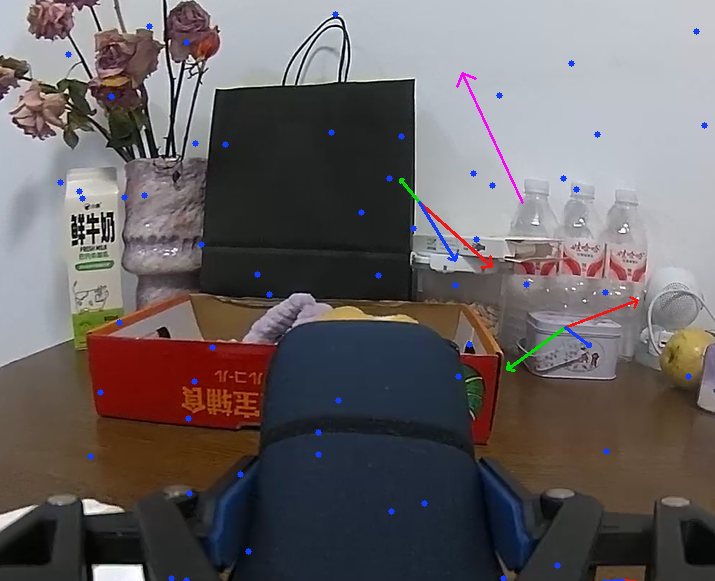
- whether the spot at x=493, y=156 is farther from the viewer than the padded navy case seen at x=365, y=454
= yes
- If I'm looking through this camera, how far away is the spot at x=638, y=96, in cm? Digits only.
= 62.8
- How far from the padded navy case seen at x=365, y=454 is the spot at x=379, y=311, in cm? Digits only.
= 47.5
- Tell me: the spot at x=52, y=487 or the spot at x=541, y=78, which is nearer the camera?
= spot at x=52, y=487
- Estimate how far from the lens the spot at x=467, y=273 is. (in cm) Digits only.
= 59.2
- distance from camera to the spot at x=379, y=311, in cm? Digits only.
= 59.4
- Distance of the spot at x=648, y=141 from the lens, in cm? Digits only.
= 63.4
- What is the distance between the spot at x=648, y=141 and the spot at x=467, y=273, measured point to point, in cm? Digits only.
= 33.8
